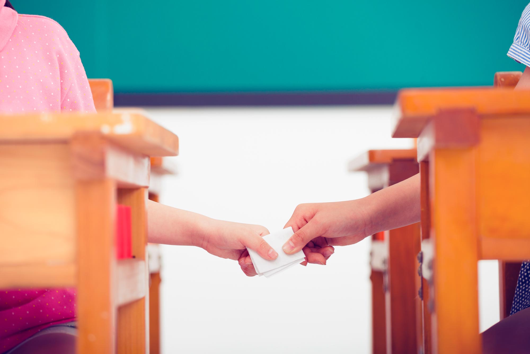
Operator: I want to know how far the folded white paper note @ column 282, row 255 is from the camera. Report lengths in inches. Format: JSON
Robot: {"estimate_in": 32.5}
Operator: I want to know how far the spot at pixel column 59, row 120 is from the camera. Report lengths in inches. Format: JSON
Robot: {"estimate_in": 20.6}
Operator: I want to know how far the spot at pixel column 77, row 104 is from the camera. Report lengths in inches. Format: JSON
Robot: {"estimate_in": 28.9}
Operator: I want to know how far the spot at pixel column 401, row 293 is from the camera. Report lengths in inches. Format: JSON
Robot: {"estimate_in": 37.9}
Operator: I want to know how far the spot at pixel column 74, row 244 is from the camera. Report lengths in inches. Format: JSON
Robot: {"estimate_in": 21.1}
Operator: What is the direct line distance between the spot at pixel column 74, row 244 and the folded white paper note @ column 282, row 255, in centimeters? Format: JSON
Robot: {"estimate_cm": 33.9}
